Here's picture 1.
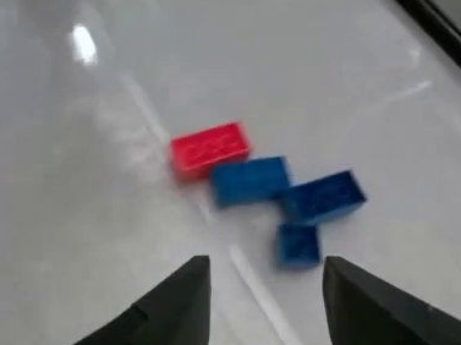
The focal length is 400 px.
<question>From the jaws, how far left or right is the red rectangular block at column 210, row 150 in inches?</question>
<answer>left 1.0 inches</answer>
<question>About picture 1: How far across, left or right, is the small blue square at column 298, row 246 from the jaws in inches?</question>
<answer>right 1.7 inches</answer>
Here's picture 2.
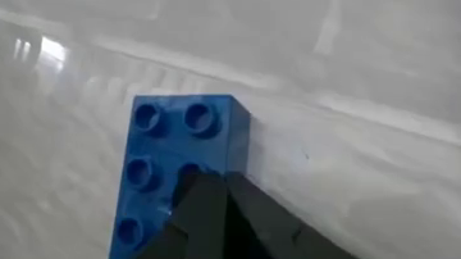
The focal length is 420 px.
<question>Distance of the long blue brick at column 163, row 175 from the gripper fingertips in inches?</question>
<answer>0.7 inches</answer>
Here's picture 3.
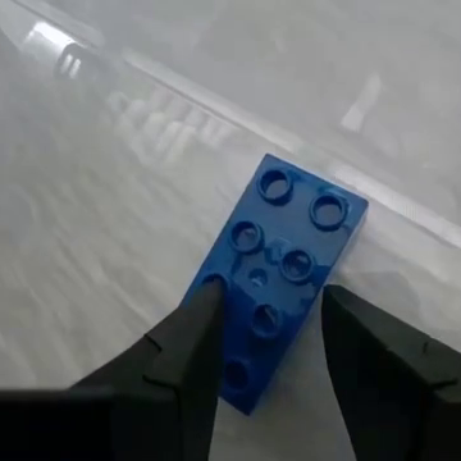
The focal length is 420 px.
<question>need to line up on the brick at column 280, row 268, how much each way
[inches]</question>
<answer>right 0.1 inches; up 0.3 inches</answer>
